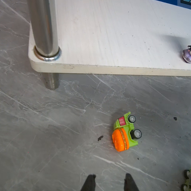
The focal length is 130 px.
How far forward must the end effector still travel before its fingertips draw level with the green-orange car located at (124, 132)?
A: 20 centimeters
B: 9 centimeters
B
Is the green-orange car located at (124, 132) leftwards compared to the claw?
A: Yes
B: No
B
